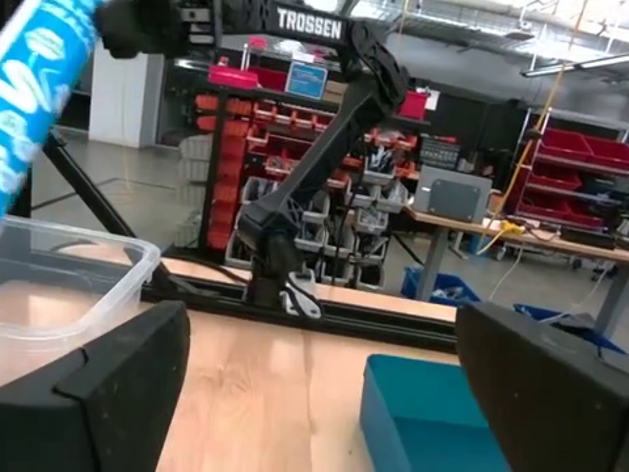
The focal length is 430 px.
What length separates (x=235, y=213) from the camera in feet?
8.544

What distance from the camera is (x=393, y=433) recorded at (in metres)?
0.341

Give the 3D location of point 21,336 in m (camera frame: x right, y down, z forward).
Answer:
(-0.161, 0.055, 0.217)

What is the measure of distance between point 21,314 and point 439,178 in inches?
79.49

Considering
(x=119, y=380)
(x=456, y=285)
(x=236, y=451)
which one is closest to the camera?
(x=119, y=380)

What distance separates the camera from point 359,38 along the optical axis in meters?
0.560

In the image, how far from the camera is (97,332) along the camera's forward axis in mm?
250

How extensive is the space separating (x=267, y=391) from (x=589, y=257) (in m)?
2.325

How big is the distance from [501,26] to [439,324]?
477.2 centimetres

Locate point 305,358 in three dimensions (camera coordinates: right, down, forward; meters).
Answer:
(-0.012, 0.152, 0.523)

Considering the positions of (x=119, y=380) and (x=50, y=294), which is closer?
(x=119, y=380)

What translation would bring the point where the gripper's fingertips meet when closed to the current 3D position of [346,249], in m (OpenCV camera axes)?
(0.162, 0.055, 2.166)

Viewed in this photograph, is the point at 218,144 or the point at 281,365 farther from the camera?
the point at 218,144

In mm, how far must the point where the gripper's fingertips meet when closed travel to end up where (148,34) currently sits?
319

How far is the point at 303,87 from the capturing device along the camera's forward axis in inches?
82.68

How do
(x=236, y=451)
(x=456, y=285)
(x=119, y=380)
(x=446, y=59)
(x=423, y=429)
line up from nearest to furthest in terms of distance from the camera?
1. (x=119, y=380)
2. (x=236, y=451)
3. (x=423, y=429)
4. (x=456, y=285)
5. (x=446, y=59)

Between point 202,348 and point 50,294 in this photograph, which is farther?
point 202,348

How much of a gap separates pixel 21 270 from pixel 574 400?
0.451 meters

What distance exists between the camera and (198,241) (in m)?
2.679

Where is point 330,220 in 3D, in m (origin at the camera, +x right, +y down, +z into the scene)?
(0.081, -0.080, 2.292)

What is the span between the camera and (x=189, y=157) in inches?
106.16

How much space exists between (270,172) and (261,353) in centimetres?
202.7

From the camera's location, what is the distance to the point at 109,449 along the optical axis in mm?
62

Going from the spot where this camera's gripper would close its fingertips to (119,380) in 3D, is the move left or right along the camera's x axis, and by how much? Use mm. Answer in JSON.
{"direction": "left", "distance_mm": 33}

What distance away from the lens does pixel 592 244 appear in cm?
240.1

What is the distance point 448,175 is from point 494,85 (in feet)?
10.372

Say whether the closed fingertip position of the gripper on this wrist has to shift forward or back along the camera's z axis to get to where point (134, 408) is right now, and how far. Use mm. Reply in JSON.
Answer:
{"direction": "back", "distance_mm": 39}
